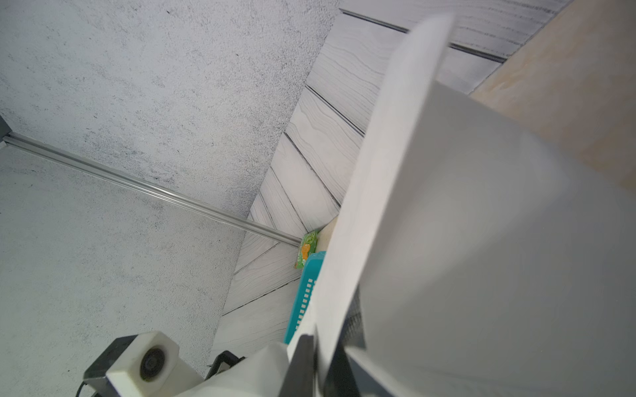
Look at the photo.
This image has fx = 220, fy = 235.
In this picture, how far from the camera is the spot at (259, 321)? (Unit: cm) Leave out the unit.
74.3
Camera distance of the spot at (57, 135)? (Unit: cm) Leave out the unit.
64.2
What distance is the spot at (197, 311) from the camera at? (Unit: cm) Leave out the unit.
72.2
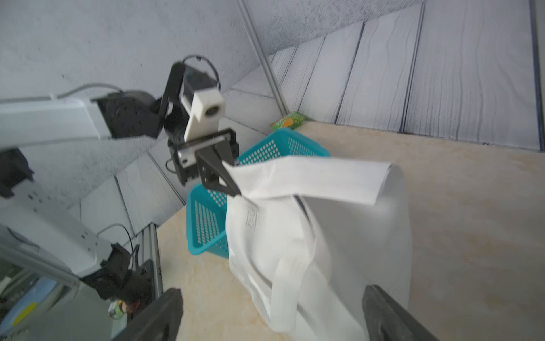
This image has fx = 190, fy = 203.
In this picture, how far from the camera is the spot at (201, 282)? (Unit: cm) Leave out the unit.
44.7
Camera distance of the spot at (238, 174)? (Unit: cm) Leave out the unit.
24.2
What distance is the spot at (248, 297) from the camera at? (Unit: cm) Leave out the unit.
36.9
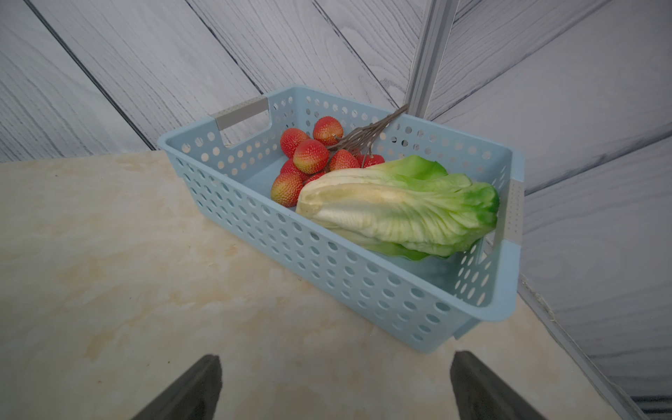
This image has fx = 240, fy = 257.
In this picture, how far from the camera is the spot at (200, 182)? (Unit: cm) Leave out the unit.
20.2
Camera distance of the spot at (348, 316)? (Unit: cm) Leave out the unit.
19.3
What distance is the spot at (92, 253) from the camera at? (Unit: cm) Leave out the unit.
21.9
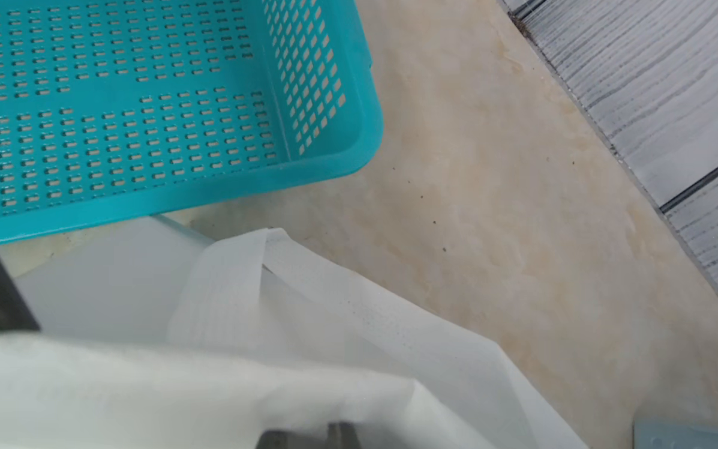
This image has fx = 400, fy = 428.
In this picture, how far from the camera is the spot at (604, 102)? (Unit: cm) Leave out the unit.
41.1
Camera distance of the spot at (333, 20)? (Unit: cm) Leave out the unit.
24.6
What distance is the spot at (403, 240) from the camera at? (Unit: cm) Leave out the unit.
34.3
